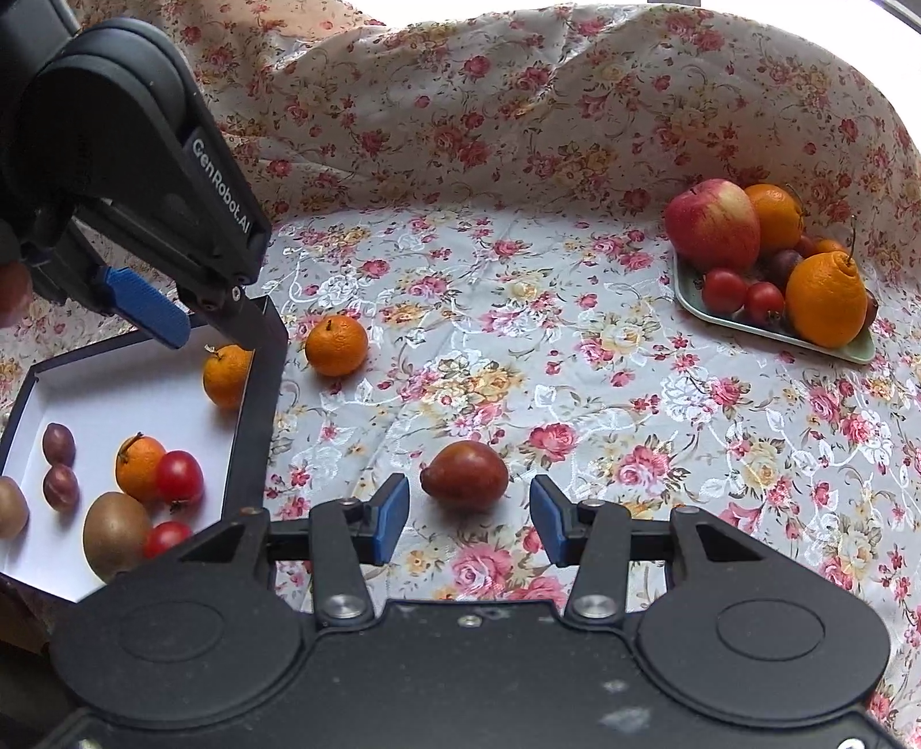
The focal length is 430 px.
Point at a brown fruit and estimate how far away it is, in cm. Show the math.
Location: (465, 476)
Endpoints: (439, 452), (494, 503)
Span in the image = √((494 − 439)² + (503 − 452)²) = 75 px
Real span ≈ 3.6 cm
Depth = focal length × real span / span in the image = 430 × 3.6 / 75 = 20.6 cm
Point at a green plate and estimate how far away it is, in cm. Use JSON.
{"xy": [772, 337], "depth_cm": 25.0}
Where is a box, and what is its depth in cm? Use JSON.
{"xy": [262, 415], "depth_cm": 23.7}
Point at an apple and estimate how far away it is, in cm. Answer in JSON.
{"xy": [712, 231], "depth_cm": 25.5}
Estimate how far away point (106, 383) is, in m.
0.285
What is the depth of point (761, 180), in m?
0.301
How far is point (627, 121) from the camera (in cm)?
30.8
